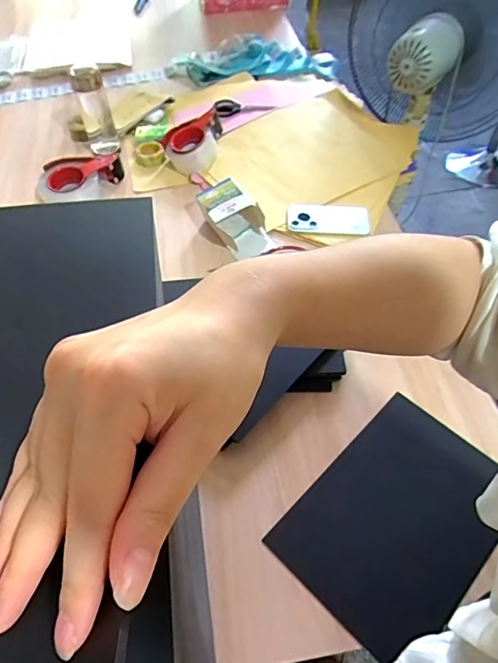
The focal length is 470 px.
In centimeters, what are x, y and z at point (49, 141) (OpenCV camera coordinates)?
(-51.2, -48.7, 120.2)

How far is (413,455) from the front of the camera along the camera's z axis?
65.0 centimetres

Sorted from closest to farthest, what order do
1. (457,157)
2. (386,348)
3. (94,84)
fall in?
(386,348)
(94,84)
(457,157)

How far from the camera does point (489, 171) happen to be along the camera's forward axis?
2.32 metres

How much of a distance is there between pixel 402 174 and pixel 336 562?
84.3 cm

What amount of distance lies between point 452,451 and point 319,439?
184mm

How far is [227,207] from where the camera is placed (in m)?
0.89

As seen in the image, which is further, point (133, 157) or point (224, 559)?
point (133, 157)

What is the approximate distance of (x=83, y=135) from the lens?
1.17m

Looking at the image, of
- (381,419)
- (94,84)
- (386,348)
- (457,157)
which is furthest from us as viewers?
(457,157)

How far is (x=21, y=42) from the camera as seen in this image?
162.1cm

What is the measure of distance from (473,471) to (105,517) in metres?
0.61

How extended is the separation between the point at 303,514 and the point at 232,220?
0.58 meters

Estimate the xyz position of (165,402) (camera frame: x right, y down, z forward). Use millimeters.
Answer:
(-29, 25, 161)

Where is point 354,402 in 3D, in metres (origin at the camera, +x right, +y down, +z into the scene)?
(0.156, 0.105, 0.689)

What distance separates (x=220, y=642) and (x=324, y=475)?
0.24m

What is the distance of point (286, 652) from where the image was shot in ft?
1.70

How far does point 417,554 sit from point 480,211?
2.03 m

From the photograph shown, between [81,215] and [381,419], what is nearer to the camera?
[81,215]

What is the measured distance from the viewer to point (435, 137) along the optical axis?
114.3 cm

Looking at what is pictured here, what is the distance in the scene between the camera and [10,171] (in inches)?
45.16

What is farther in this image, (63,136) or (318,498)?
(63,136)

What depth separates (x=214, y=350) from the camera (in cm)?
17.5
